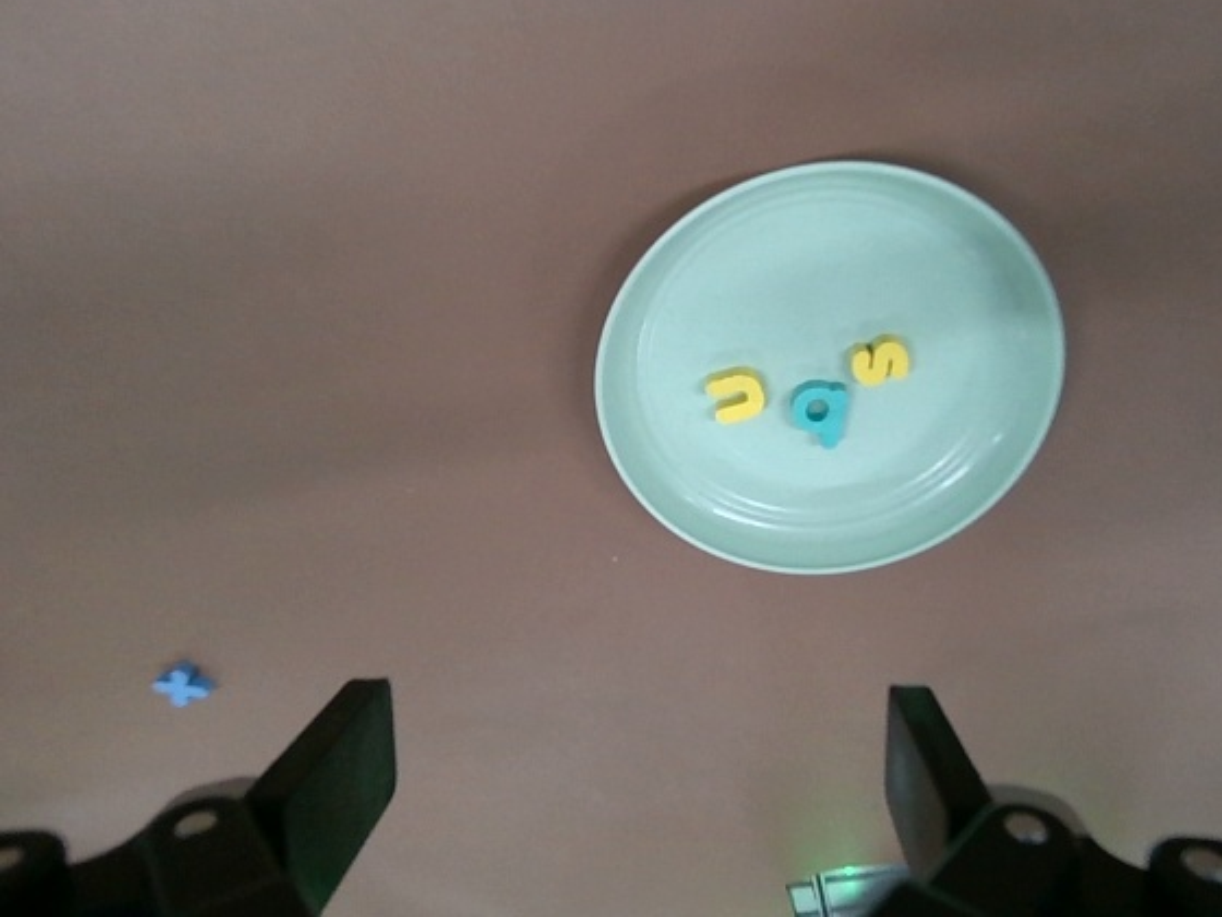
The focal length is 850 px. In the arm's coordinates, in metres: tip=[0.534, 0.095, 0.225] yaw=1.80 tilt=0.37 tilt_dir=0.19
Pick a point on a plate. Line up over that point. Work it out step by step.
Plate: pixel (830, 505)
Where the gripper would land: (680, 293)
Gap right in the image: about 0.072 m
Gap up in the image: about -0.110 m
Image right, in the arm's axes = (cos(yaw), sin(yaw)) = (cos(1.80), sin(1.80)) = (-0.227, 0.974)
Image up, in the arm's axes = (-sin(yaw), cos(yaw)) = (-0.974, -0.227)
Move = gap right * image right + gap up * image up = 0.072 * (-0.227, 0.974) + (-0.110) * (-0.974, -0.227) = (0.091, 0.095) m
Target = tip + move = (0.534, 0.095) + (0.091, 0.095) = (0.625, 0.190) m
Length of the move = sqrt(0.091^2 + 0.095^2) = 0.132 m
Lined up before moving (within 0.02 m)? 0.132 >= 0.02, so no
